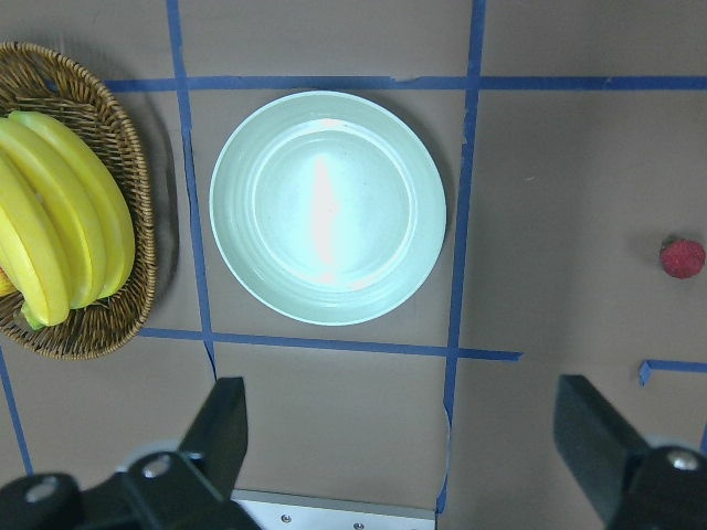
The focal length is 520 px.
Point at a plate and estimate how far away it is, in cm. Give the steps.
Position in the image: (327, 207)
Edge pixels: (210, 208), (445, 208)
Apparent span = 445 - 210 = 235 px
Actual span ≈ 19.6 cm
Distance = focal length · actual span / apparent span = 520 · 19.6 / 235 = 43.4 cm
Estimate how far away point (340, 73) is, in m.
0.409
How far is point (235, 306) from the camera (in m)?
0.491
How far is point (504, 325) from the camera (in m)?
0.462
